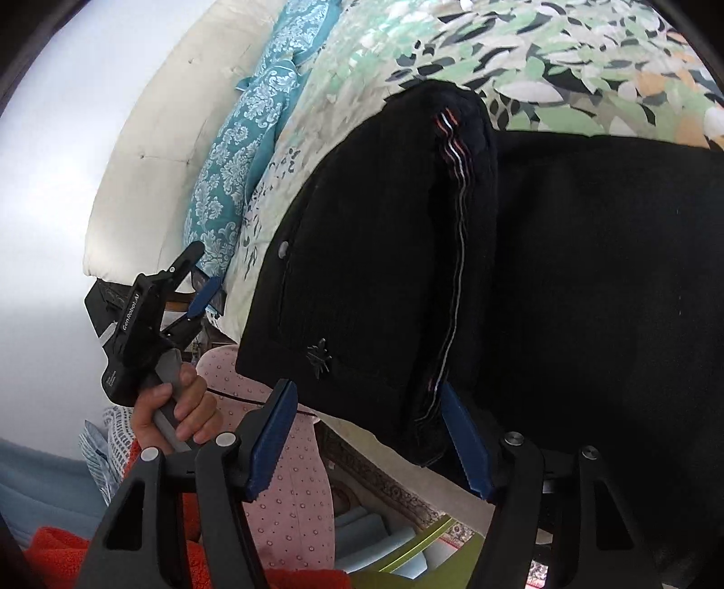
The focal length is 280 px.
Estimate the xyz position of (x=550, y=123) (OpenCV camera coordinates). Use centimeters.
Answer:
(10.2, -10.2, 10.2)

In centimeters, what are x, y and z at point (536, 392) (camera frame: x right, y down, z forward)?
(7.8, 3.8, 10.6)

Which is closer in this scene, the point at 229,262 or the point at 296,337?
the point at 296,337

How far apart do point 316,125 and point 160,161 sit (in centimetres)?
70.7

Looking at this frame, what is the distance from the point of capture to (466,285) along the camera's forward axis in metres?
0.11

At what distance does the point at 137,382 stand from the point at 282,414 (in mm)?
185

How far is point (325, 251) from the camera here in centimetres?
15.2

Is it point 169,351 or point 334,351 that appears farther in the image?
point 169,351

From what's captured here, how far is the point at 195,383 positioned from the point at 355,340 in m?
0.17

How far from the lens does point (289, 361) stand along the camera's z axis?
167 millimetres

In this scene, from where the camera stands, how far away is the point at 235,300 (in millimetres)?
478

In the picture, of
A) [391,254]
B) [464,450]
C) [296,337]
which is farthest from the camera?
[296,337]

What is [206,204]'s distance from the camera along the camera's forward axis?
607 mm

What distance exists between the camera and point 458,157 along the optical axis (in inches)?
3.90

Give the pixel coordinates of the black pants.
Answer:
(565,280)

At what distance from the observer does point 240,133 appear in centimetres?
58.5

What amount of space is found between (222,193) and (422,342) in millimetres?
692

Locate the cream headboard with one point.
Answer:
(148, 150)

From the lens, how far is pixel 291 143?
415 mm
